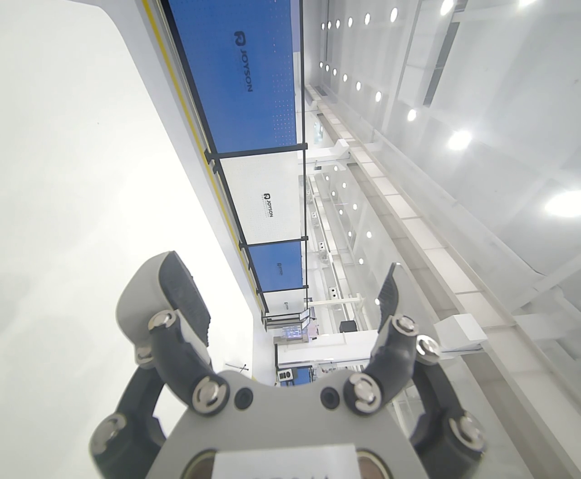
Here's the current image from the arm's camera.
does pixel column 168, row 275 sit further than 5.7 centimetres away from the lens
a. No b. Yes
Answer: b.
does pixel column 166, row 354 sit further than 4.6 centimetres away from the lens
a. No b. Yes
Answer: b.
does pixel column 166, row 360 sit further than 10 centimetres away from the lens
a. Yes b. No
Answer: b.
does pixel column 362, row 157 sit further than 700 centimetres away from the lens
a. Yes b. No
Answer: b.
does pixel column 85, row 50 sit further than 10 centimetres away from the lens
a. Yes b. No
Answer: a.
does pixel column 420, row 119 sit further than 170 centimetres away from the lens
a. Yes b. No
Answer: a.
